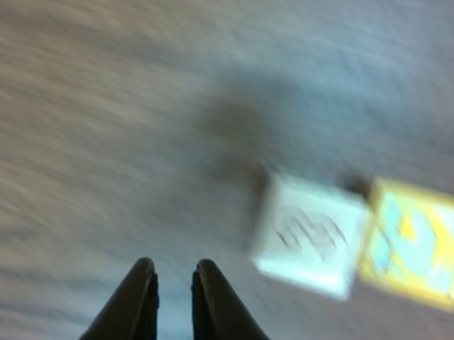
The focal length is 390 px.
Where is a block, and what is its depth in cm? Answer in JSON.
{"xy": [312, 228], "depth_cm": 12.3}
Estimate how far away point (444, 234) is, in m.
0.116
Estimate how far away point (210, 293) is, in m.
0.073
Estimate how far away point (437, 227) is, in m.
0.117
